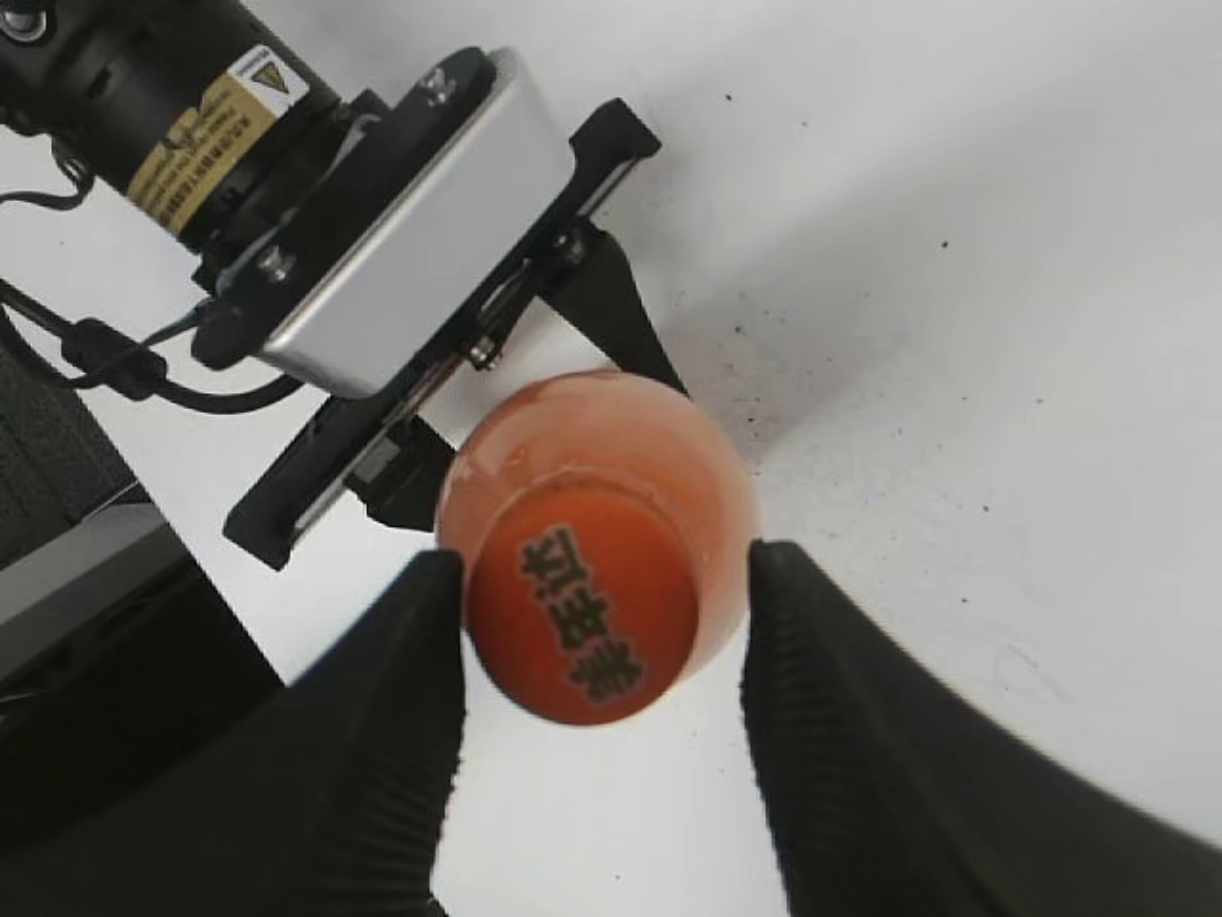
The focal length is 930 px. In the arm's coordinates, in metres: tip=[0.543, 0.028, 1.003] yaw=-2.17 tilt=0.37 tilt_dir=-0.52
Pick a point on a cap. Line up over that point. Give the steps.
Cap: at (583, 608)
Spot straight below the gripper: (605, 620)
Gap right in the picture ≈ -0.003 m
Gap up in the picture ≈ 0.004 m
Picture right, in the arm's axes = (cos(yaw), sin(yaw)) = (cos(-2.17), sin(-2.17)) = (-0.564, -0.826)
Picture up, in the arm's axes = (-sin(yaw), cos(yaw)) = (0.826, -0.564)
Move = gap right · picture right + gap up · picture up = -0.003 · (-0.564, -0.826) + 0.004 · (0.826, -0.564) = (0.005, 0.000) m
Target = tip + move = (0.543, 0.028) + (0.005, 0.000) = (0.548, 0.028) m
Length of the move = √(0.005² + 0.000²) = 0.005 m
Lined up to begin with (within 0.02 m)? 0.005 < 0.02, so yes
